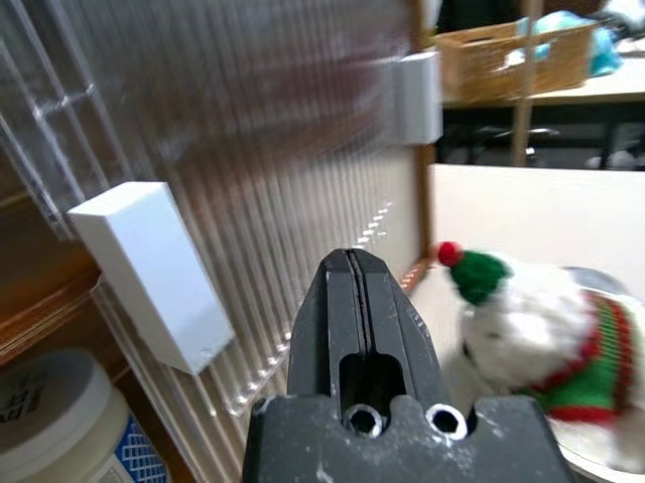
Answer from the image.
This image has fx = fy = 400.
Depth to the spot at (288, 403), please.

Seen from the camera, the spot at (288, 403) lies at a depth of 6.1 cm.

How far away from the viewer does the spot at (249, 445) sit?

Along the camera's viewing axis, the spot at (249, 445) is 5.7 cm out.

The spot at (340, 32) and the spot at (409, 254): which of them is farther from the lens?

Between the spot at (340, 32) and the spot at (409, 254), the one lying at greater depth is the spot at (409, 254).

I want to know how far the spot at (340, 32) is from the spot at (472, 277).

A string stretched from the spot at (340, 32) to the spot at (472, 277) would measure 14.3 cm.

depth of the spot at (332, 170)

Looking through the camera, the spot at (332, 170) is about 21.2 cm away.

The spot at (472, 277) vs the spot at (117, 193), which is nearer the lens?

Between the spot at (472, 277) and the spot at (117, 193), the one more in the foreground is the spot at (117, 193).

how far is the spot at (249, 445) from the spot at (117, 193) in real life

Measured in 3D, the distance from the spot at (117, 193) to the spot at (249, 445) is 6.9 cm.

